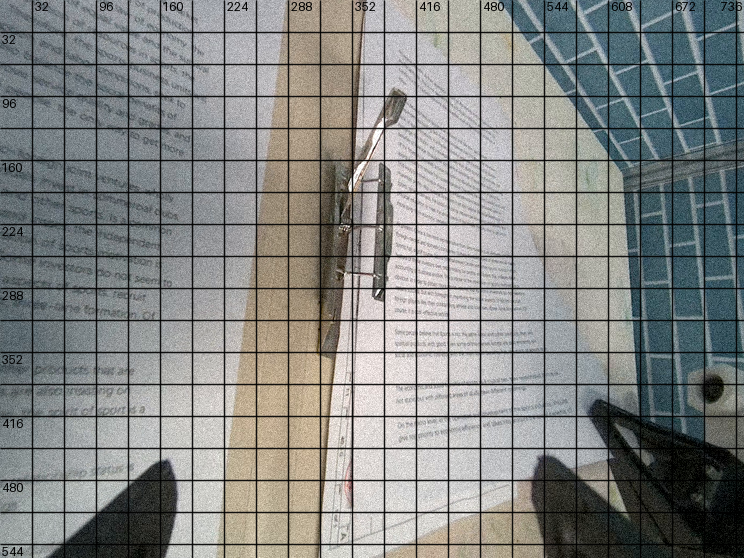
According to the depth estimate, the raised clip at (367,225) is 19.3 cm from the camera.
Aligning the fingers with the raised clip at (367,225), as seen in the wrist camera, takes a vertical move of 1.7 cm up.
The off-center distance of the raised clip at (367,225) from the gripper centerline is 1.0 cm right.
